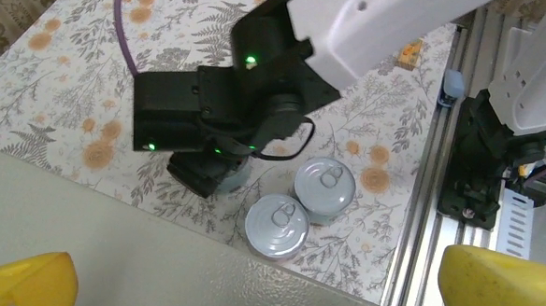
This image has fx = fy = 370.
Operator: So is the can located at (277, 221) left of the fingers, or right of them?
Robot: right
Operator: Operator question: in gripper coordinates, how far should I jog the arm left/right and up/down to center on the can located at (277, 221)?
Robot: right: 2.9 cm, then down: 20.5 cm
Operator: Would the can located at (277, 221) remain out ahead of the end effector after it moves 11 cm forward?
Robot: yes
